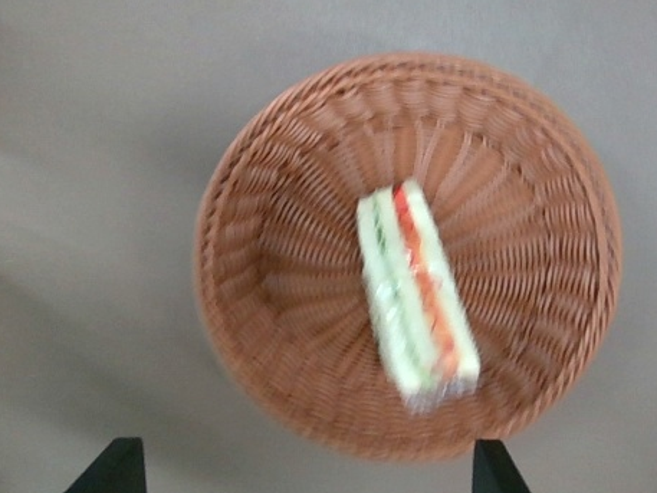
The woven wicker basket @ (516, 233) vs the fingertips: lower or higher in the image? higher
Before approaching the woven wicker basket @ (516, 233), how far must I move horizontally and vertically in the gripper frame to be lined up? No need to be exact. right: 13 cm, then up: 4 cm
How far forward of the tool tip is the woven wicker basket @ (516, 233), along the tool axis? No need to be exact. ~26 cm
